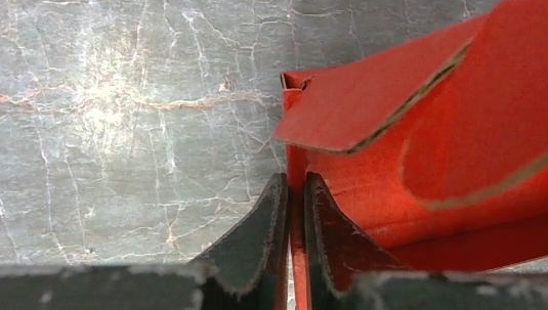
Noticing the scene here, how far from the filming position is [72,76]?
0.522 ft

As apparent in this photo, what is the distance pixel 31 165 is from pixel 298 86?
101 mm

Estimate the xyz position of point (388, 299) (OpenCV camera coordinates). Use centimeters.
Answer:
(0.8, 1.1, 3.3)

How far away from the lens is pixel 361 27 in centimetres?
16.3

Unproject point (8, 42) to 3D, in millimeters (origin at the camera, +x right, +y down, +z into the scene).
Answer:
(-91, -39, 155)

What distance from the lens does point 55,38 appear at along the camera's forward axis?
0.16 m

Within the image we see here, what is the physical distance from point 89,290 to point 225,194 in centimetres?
14.0

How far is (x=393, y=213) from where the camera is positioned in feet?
0.56

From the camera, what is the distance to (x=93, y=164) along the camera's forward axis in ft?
0.55

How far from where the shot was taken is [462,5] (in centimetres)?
16.3

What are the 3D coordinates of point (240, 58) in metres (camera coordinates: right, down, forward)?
(-0.012, -0.035, 0.162)

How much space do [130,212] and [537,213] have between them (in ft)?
0.53

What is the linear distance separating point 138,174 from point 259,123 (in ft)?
0.16

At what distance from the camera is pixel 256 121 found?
0.552 ft

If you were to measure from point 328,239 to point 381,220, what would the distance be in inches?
3.30

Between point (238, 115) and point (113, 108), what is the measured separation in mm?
45

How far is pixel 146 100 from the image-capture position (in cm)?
16.3

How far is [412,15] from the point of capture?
163 millimetres
